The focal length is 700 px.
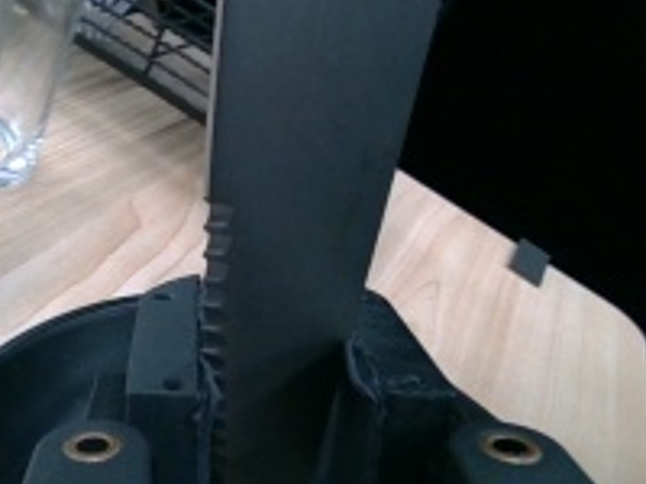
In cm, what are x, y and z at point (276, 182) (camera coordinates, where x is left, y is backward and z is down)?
(0.5, -7.7, -0.6)

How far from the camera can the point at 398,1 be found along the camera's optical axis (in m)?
0.073

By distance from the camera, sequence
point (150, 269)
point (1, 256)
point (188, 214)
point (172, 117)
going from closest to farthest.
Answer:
point (1, 256) → point (150, 269) → point (188, 214) → point (172, 117)

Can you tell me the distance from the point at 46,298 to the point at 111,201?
0.072 m

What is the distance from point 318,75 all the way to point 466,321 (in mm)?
305

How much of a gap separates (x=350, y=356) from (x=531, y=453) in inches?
0.91

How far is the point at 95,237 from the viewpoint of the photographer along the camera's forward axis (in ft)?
0.893

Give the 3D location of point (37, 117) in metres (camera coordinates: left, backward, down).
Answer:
(0.108, -0.256, -0.048)

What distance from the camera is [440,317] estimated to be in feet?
1.161

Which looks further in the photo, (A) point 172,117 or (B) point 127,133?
(A) point 172,117

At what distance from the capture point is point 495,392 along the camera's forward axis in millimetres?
328

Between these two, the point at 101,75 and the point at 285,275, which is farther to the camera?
the point at 101,75

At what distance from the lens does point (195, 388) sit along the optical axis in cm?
7.6

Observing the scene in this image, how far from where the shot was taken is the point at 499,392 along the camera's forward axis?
0.329 meters

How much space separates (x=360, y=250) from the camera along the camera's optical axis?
0.083 metres

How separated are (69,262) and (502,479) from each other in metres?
0.215

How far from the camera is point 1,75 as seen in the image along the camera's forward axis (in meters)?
0.228

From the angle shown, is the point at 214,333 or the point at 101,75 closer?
the point at 214,333

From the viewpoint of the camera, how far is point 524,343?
14.72 inches

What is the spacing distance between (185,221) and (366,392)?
241 mm

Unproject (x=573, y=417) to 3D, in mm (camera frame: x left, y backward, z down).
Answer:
(-113, -343, 82)

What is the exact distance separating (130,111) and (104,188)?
7.6 centimetres

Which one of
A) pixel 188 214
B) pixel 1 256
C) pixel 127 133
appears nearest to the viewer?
pixel 1 256
